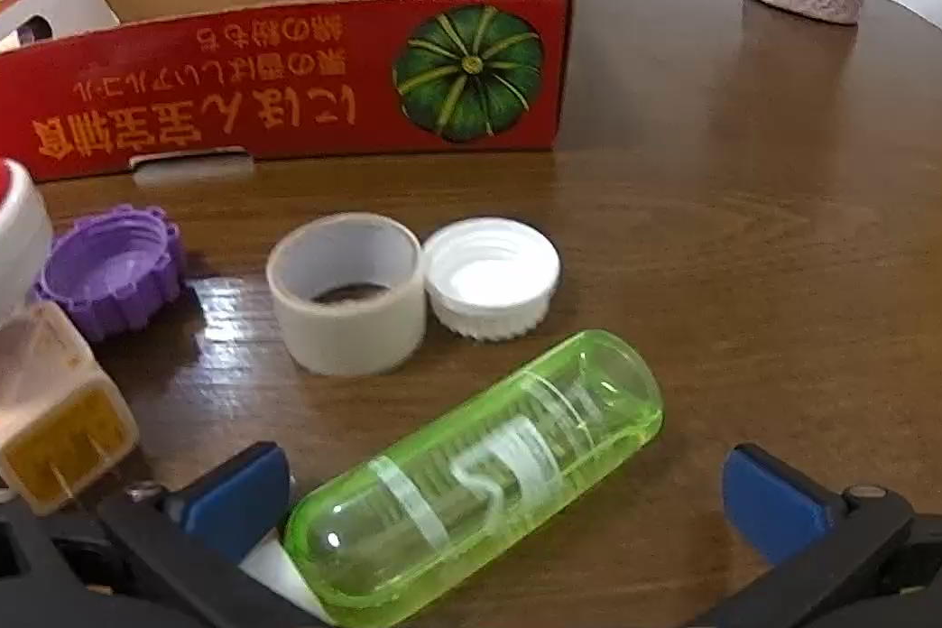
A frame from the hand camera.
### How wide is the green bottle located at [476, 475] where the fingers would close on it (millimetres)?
32 millimetres.

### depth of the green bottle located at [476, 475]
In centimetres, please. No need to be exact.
13 centimetres.

